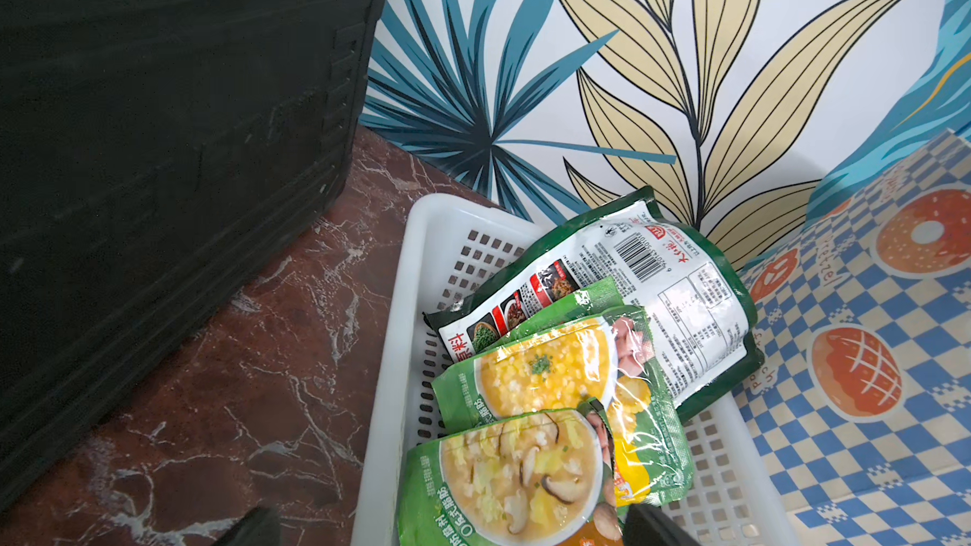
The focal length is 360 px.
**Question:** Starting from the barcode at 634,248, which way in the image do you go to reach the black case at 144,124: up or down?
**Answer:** up

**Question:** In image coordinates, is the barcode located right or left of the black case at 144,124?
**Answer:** right

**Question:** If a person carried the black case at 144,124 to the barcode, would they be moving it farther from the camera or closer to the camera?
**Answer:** farther

